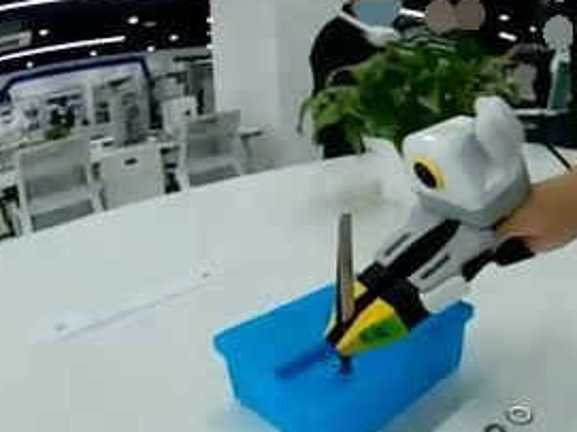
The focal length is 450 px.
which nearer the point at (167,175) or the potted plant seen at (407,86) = potted plant seen at (407,86)
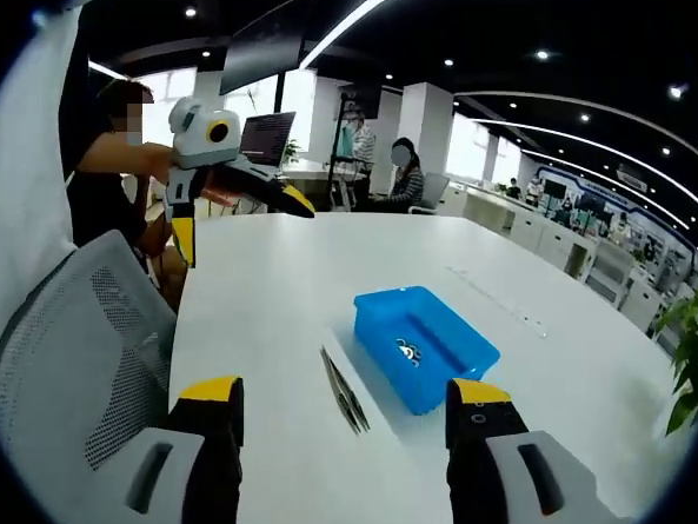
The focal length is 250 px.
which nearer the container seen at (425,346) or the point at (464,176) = container seen at (425,346)
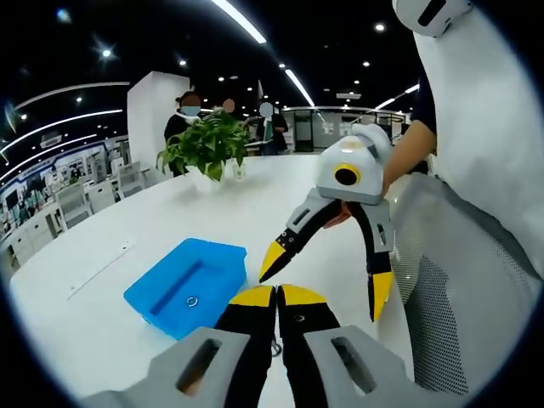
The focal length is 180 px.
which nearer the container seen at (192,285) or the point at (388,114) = container seen at (192,285)
